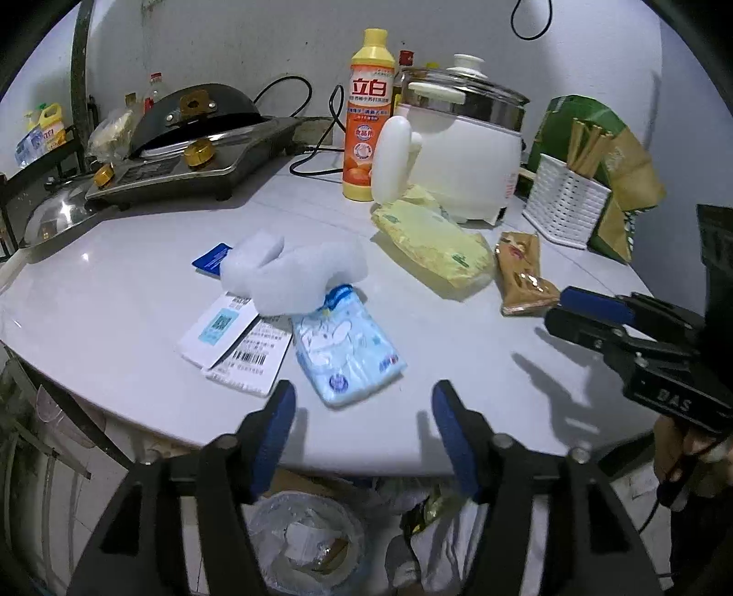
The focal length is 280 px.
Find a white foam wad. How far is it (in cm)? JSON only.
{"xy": [293, 273], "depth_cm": 16.4}
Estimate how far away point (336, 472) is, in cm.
13.0
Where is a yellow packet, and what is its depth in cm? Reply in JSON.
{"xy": [434, 246], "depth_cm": 22.2}
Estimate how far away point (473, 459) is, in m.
0.070
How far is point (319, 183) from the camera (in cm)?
39.9
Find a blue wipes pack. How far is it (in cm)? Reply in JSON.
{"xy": [346, 351], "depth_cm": 16.3}
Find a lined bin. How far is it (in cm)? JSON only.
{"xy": [307, 546], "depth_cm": 47.5}
